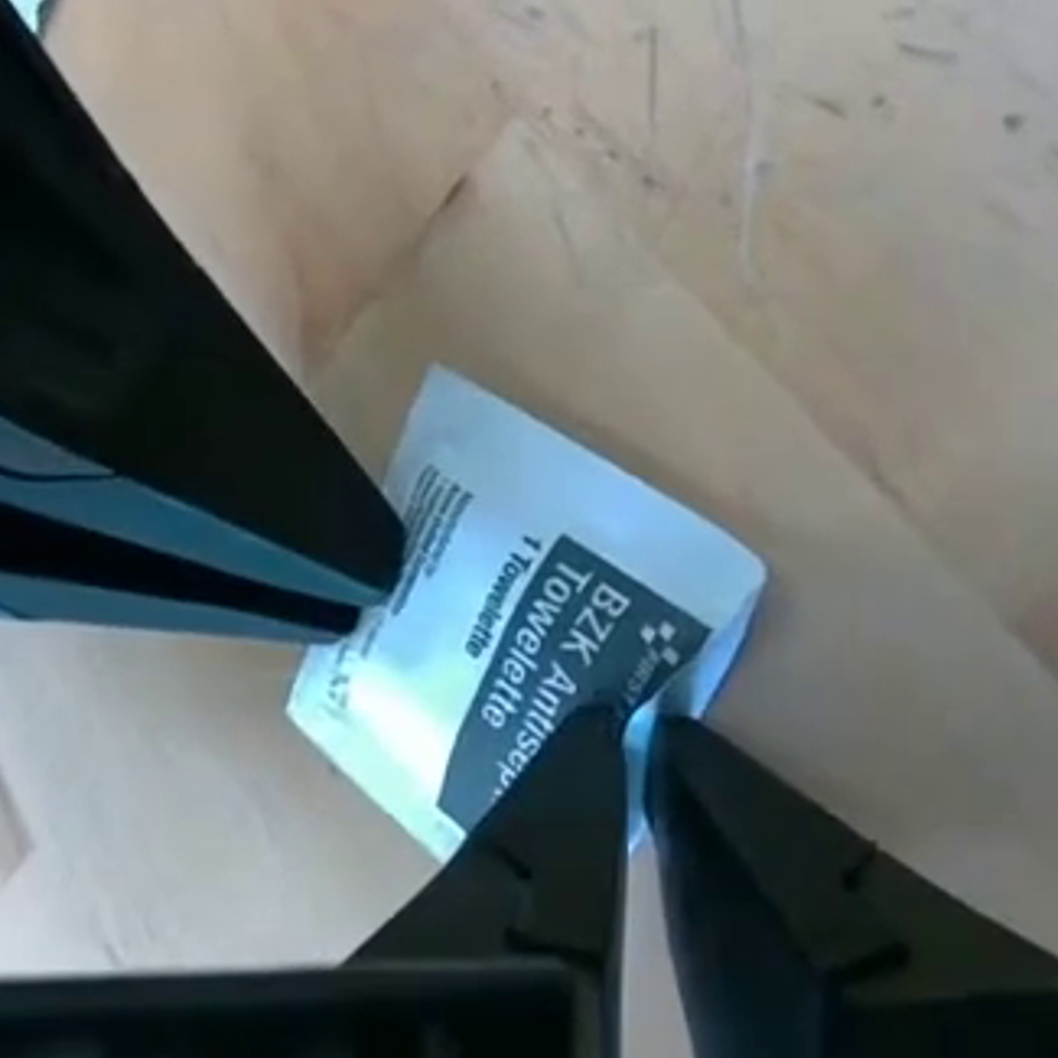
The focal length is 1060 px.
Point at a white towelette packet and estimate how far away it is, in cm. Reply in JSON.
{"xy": [574, 597], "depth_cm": 11.3}
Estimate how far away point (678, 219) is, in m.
0.110
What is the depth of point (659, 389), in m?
0.111
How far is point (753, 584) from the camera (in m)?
0.105
